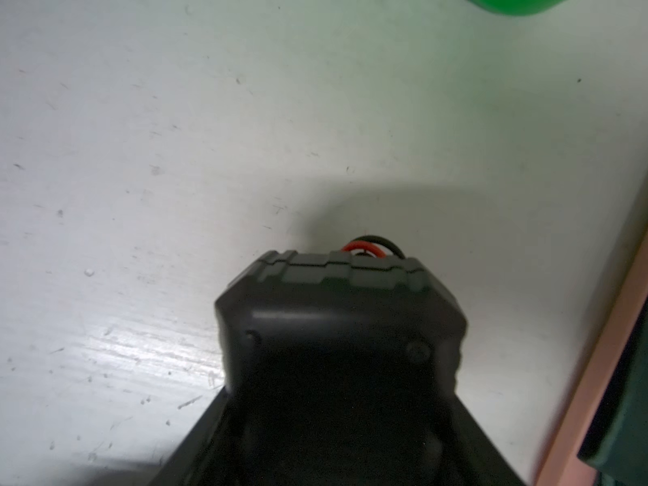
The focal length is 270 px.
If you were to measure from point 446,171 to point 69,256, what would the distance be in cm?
16.4

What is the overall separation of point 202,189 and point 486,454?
122mm

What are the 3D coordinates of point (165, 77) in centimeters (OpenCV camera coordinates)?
(-6.3, -6.2, 11.1)

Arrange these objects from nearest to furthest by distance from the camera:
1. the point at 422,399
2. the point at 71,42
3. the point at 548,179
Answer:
the point at 422,399 → the point at 71,42 → the point at 548,179

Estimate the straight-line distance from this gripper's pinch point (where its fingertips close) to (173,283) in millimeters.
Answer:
79

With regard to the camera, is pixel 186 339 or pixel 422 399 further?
pixel 186 339

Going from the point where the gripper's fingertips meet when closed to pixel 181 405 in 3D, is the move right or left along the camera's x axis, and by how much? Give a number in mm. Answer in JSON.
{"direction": "left", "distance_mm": 66}

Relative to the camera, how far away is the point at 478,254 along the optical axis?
13.0 cm

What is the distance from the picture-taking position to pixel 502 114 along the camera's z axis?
0.126 metres

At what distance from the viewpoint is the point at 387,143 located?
0.122 metres

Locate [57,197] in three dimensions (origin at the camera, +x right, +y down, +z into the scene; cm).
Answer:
(-10.5, -1.7, 11.0)

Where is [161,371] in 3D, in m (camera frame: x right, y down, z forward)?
(-0.070, 0.052, 0.120)

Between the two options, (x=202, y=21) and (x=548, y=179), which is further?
(x=548, y=179)

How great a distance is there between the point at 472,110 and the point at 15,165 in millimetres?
191

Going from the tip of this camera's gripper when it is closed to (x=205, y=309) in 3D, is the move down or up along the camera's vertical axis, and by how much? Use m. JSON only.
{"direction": "up", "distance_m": 0.023}

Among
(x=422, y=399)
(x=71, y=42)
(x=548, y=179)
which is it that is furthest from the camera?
(x=548, y=179)

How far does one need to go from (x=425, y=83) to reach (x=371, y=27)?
0.107 ft

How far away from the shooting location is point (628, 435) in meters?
0.129

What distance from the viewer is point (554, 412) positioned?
14.1 cm

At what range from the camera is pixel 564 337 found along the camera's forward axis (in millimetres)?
138

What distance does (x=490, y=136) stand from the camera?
12.6 centimetres

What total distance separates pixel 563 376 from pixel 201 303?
0.185 meters

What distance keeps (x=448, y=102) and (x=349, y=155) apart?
0.170 feet

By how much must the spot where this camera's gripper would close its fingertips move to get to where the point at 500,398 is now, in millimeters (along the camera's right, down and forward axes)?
(87, 24, 42)

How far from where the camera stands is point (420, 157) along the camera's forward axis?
0.407 feet

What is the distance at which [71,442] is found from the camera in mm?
119
